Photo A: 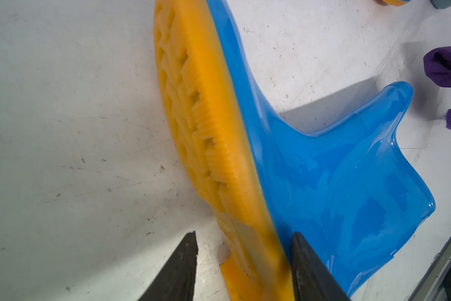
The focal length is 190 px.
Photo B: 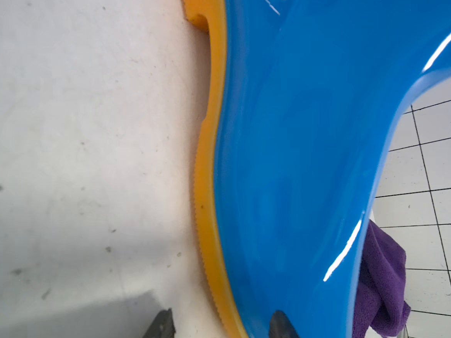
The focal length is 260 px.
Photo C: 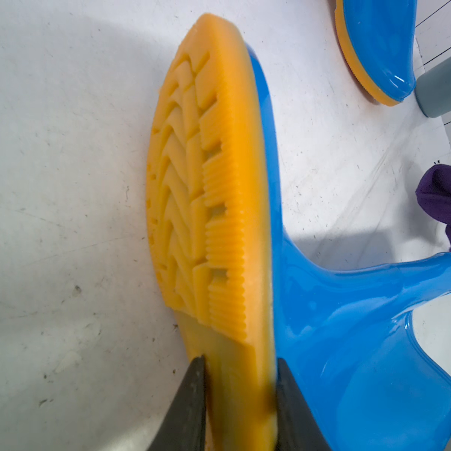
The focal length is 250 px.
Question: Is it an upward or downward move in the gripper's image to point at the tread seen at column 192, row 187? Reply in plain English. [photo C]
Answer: Camera frame says up.

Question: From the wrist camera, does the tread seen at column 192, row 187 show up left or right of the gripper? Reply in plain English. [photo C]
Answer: For the tread seen at column 192, row 187, it's left.

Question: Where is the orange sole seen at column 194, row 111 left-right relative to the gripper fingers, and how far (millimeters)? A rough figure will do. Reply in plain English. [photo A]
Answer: 16 millimetres to the left to line up with the orange sole seen at column 194, row 111.

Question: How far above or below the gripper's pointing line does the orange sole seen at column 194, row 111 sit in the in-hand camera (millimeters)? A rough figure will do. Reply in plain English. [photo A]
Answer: Should be 61 millimetres up.

